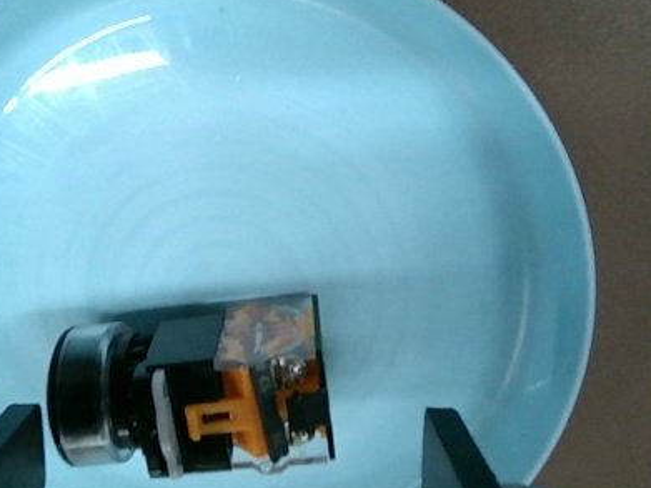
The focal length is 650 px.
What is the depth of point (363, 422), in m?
0.181
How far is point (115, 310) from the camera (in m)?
0.175
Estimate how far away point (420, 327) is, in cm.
17.3
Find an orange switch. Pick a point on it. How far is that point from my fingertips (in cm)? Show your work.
Where the fingertips would meet: at (232, 442), depth ≈ 16.4 cm
Orange switch: at (193, 392), depth ≈ 14.1 cm
Forward = object depth − fingertip depth = 14.1 − 16.4 = -2.3 cm
Right of the fingertips ≈ -0.7 cm
Down from the fingertips ≈ -2.0 cm
Total distance = √(forward² + right² + down²) = √((-2.3)² + (-0.7)² + (-2.0)²) = 3.1 cm
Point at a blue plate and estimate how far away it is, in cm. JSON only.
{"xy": [217, 60], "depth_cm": 15.6}
